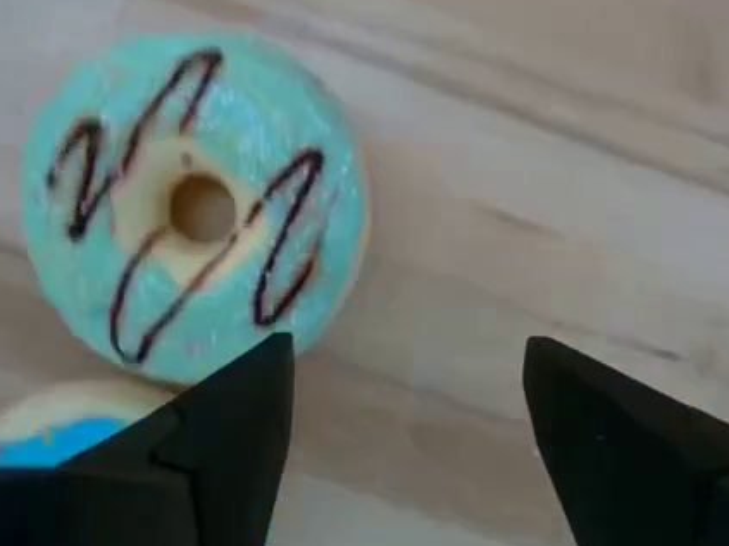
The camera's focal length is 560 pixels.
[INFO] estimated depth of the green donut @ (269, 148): 12.2 centimetres
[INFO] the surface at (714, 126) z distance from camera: 14.9 centimetres
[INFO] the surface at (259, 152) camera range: 12.2 centimetres
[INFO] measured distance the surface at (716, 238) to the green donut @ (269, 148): 12.2 centimetres
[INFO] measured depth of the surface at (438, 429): 16.2 centimetres
